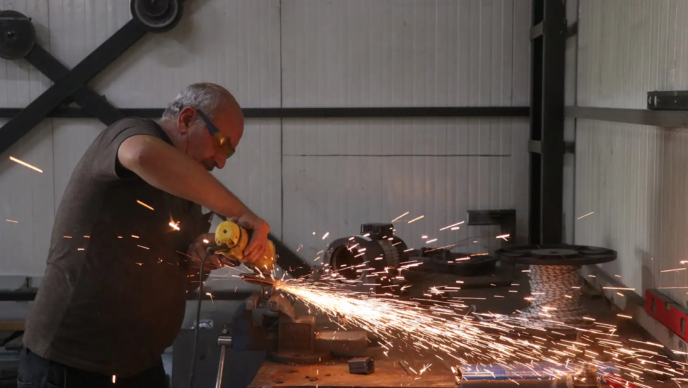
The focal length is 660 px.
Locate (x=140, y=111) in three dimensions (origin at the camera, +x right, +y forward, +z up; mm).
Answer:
(-1538, 4984, 625)

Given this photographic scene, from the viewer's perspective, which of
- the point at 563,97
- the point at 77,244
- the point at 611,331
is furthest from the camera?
the point at 563,97

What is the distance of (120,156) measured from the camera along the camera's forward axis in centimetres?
184

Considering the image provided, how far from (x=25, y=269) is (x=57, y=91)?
4.61 ft

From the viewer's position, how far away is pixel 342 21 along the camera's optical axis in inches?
191

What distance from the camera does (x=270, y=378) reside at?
2266mm

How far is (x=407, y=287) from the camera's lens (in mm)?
3395

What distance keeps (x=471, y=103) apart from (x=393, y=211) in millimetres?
980

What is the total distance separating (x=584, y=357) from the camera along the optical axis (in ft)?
7.70

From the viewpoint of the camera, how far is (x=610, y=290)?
130 inches

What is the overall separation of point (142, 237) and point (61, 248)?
252mm

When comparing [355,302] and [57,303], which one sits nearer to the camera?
[57,303]

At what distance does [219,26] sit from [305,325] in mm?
3080

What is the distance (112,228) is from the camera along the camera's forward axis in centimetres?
212

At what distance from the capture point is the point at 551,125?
421 centimetres

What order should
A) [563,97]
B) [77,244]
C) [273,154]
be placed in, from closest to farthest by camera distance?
[77,244]
[563,97]
[273,154]

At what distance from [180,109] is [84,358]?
874 millimetres

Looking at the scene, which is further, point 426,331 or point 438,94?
point 438,94

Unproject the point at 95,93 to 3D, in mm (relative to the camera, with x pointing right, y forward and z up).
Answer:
(-1834, 4879, 741)

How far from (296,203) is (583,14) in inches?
94.2

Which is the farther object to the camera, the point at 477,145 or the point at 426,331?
the point at 477,145

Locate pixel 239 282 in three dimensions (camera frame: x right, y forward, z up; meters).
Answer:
(-0.81, 5.13, -0.69)

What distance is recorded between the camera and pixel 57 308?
2125 millimetres
